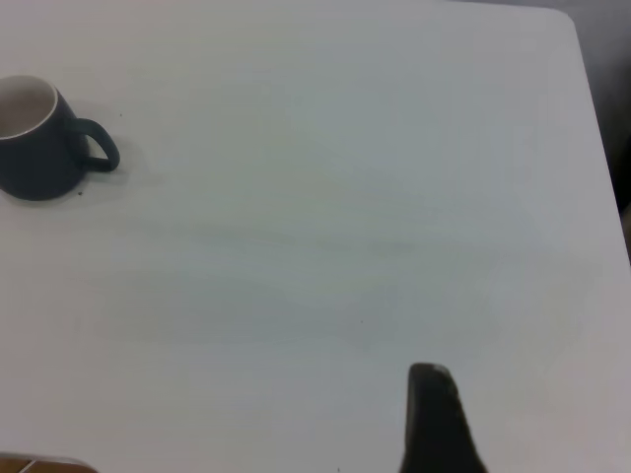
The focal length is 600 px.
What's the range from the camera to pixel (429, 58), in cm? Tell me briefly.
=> The distance from the camera to pixel (429, 58) is 69.2 centimetres.
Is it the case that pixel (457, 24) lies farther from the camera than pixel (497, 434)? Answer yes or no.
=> yes
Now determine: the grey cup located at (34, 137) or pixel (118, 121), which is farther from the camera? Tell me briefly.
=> For the grey cup located at (34, 137) versus pixel (118, 121), the deeper object is pixel (118, 121).
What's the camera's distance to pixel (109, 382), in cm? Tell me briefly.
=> From the lens, pixel (109, 382) is about 48.6 centimetres away.
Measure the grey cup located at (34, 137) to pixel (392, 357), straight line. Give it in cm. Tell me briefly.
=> Taking depth into account, the grey cup located at (34, 137) and pixel (392, 357) are 35.5 centimetres apart.
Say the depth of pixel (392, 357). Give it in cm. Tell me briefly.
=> Pixel (392, 357) appears at a camera distance of 49.9 centimetres.
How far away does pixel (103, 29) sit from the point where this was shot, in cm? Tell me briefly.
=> Pixel (103, 29) sits 71.5 centimetres from the camera.
